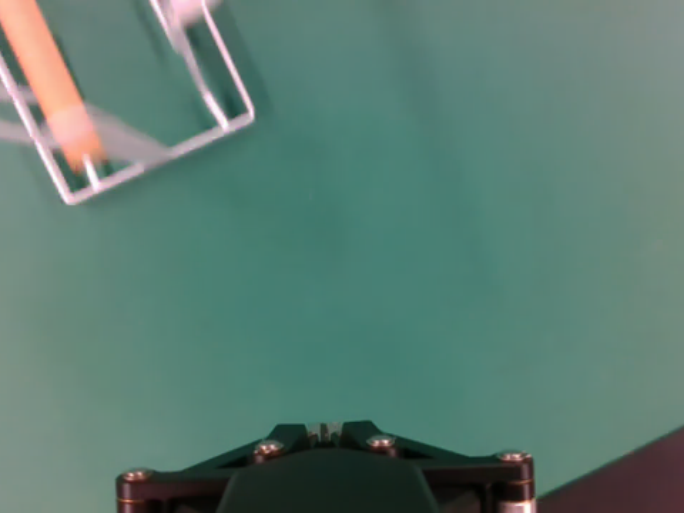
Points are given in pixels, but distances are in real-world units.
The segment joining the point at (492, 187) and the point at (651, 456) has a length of 231 mm.
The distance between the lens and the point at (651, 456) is 471 mm.
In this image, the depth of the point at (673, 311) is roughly 463 mm.
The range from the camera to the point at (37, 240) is 408 mm.
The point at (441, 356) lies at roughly 448 mm from the camera.
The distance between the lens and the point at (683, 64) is 442 mm.
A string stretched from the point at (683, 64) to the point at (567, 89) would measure 82 mm.
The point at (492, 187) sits 438 mm from the camera.
